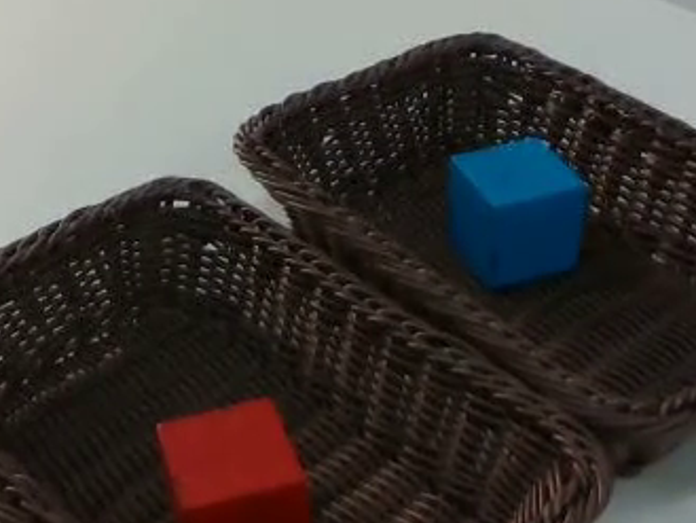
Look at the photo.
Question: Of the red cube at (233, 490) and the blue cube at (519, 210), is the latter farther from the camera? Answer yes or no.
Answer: Yes

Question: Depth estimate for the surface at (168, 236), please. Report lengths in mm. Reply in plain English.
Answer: The surface at (168, 236) sits 641 millimetres from the camera.

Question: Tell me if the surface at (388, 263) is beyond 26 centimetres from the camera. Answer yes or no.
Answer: Yes

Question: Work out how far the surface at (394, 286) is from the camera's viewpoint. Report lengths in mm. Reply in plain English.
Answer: The z-distance from the camera to the surface at (394, 286) is 583 millimetres.

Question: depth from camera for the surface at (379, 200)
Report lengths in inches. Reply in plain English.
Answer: From the lens, the surface at (379, 200) is about 28 inches away.

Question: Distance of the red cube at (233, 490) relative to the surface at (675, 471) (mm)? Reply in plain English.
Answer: The estimated distance from the red cube at (233, 490) to the surface at (675, 471) is 207 millimetres.

